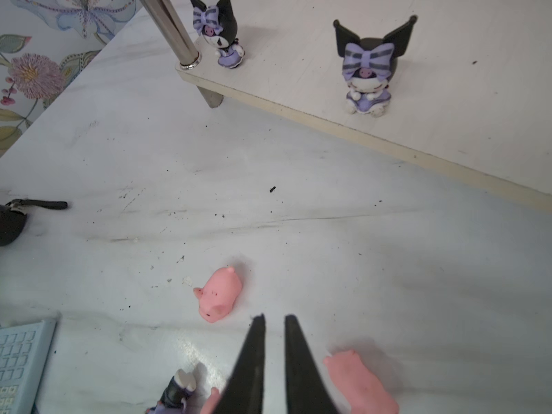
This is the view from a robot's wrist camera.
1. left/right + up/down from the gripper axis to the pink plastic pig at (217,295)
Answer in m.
left: 0.047; down: 0.080
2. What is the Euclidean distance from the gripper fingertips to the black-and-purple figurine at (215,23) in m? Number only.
0.241
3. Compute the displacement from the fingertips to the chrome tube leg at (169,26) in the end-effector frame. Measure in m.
left: 0.108; up: 0.128; forward: 0.241
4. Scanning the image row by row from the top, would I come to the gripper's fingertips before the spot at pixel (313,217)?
no
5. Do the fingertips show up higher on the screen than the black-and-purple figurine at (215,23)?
no
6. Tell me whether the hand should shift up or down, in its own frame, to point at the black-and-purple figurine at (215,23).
up
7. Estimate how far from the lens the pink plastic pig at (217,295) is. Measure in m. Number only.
0.207
